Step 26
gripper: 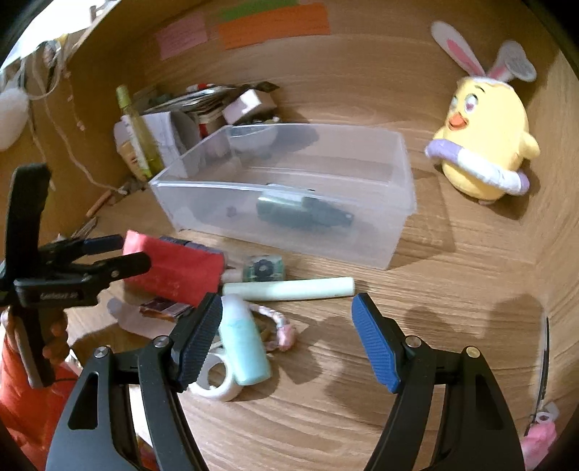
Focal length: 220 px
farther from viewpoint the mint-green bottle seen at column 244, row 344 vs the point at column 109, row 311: point at column 109, row 311
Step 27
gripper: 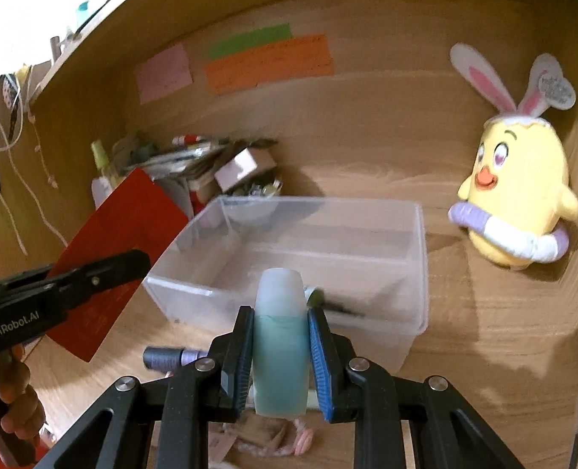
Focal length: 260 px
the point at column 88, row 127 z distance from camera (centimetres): 40
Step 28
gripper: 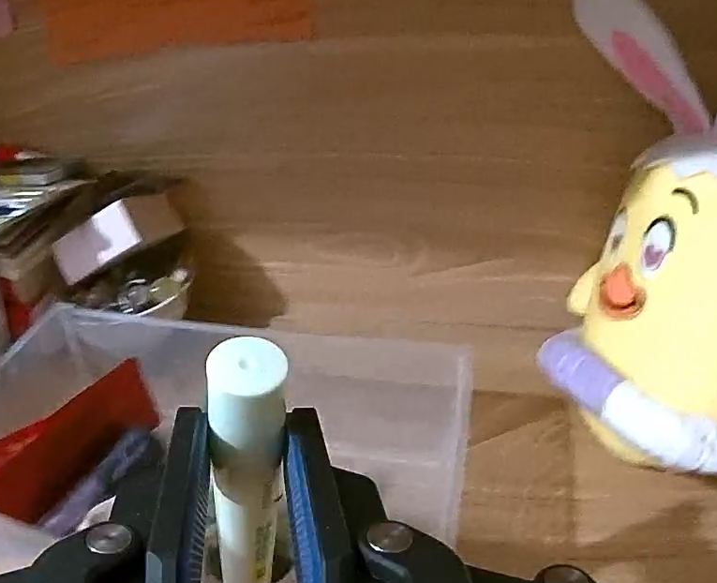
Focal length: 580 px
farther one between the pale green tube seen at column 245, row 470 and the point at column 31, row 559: point at column 31, row 559
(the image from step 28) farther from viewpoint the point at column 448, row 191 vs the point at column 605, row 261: point at column 448, row 191
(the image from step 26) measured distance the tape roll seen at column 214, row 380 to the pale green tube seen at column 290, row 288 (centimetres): 10
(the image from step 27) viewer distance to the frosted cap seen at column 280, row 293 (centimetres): 12
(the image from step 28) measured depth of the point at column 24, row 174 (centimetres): 38
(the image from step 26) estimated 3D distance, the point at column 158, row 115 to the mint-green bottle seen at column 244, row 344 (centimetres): 37
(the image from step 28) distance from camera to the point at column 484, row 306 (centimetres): 43
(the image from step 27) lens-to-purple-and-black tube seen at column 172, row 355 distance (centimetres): 21
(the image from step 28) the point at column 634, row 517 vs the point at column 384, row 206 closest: point at column 634, row 517
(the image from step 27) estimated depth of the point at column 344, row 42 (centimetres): 28
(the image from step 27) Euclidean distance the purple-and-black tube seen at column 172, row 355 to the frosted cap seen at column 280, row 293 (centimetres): 16
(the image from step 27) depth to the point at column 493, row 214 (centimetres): 21
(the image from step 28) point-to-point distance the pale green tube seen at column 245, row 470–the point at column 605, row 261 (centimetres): 27
